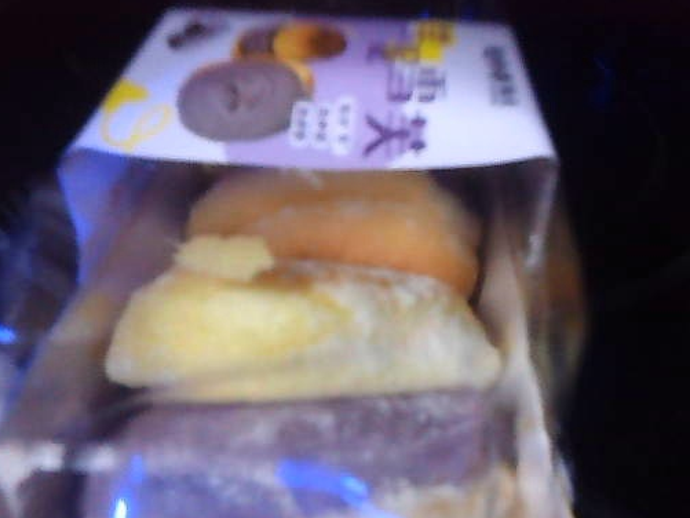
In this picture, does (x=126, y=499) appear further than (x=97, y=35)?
No

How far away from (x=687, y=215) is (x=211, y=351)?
0.145 m

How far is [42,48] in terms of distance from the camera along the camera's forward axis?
9.25 inches

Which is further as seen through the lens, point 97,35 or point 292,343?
point 97,35

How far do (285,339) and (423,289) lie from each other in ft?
0.066

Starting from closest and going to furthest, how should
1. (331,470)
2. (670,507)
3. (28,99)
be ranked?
1. (331,470)
2. (670,507)
3. (28,99)

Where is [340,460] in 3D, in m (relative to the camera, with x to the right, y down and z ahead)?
(0.000, 0.023, 0.073)

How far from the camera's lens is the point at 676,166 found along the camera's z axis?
0.185 m

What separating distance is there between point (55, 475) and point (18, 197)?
14.4 centimetres

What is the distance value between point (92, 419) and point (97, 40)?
20.8 centimetres

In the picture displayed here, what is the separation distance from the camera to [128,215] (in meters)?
0.089

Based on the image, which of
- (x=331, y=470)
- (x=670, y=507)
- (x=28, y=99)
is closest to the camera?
(x=331, y=470)

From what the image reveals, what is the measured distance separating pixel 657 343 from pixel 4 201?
7.25 inches

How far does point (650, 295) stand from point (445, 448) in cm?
10.1

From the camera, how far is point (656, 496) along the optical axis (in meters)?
0.117

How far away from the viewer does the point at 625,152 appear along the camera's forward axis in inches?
7.53

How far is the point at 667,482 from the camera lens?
0.119m

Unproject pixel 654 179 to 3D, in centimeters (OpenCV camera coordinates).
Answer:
(9.0, -2.3, 18.2)

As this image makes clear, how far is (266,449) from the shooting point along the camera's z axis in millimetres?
74

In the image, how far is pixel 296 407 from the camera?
0.077m

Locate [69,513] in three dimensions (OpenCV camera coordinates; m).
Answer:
(-0.031, 0.029, 0.072)

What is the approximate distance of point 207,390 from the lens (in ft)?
0.255

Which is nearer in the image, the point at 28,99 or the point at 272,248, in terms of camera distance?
the point at 272,248
